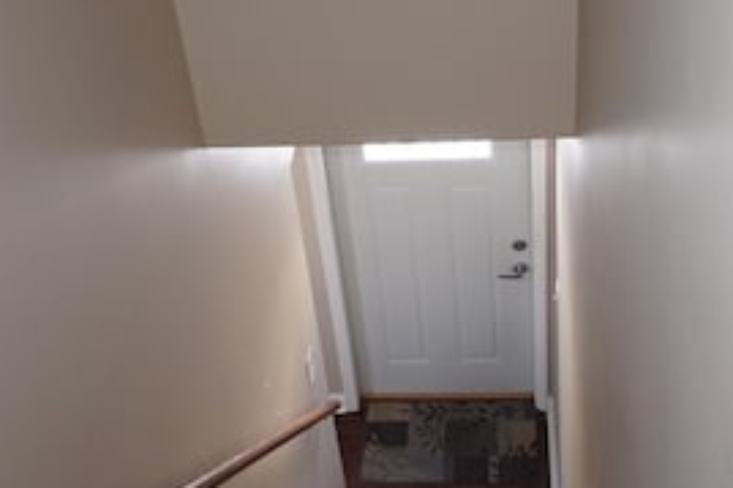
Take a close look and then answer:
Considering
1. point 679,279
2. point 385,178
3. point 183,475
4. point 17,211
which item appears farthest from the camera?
point 385,178

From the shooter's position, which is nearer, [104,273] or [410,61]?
[104,273]

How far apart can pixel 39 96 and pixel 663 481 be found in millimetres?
1241

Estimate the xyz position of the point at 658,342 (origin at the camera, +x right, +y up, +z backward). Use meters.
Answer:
(0.38, -0.13, -1.15)

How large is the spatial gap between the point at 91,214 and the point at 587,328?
48.9 inches

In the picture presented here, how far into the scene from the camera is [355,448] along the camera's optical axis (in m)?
5.03

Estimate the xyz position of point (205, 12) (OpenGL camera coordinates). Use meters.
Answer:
(-0.44, 0.64, -2.43)

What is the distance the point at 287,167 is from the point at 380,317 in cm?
169

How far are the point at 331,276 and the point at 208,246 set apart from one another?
207 cm

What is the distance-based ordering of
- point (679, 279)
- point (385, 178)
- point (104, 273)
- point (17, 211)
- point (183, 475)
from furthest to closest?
point (385, 178) → point (183, 475) → point (104, 273) → point (17, 211) → point (679, 279)

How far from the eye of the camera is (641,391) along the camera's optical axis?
1318mm

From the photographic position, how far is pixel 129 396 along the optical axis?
1.99 m

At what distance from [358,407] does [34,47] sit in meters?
3.88

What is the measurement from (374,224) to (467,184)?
0.54 metres

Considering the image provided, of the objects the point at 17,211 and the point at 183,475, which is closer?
the point at 17,211

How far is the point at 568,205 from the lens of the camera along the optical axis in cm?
286

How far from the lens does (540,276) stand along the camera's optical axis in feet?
14.5

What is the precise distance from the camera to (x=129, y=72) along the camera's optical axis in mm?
2084

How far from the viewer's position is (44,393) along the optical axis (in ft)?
5.41

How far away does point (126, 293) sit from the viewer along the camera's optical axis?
78.4 inches

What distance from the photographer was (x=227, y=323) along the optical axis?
8.96 ft

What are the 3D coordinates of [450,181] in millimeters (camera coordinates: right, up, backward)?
(422, 315, -4358)
